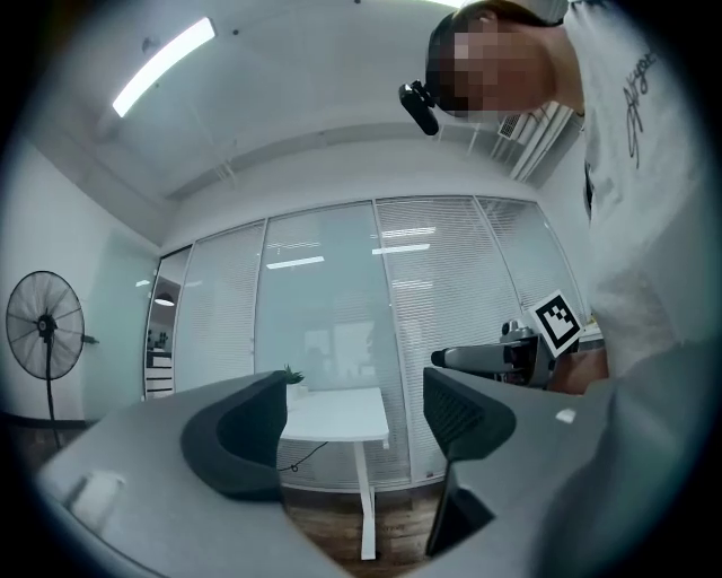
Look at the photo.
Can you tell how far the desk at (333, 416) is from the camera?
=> About 23.8 inches
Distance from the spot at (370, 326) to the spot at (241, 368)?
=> About 41.5 inches
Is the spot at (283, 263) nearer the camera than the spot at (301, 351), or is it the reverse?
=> The spot at (301, 351)
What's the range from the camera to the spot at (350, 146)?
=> About 72.0 inches
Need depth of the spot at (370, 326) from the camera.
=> About 45.3 inches
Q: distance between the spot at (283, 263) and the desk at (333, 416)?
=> About 46.9 inches
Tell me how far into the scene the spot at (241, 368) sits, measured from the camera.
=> About 43.2 inches
